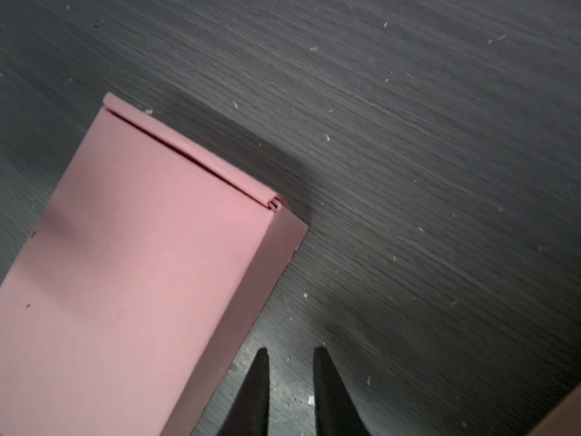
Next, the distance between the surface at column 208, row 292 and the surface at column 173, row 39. 16 centimeters.
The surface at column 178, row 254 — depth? 10 centimeters.
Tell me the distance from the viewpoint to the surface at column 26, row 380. 11 centimeters.
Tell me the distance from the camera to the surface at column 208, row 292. 10 centimeters.
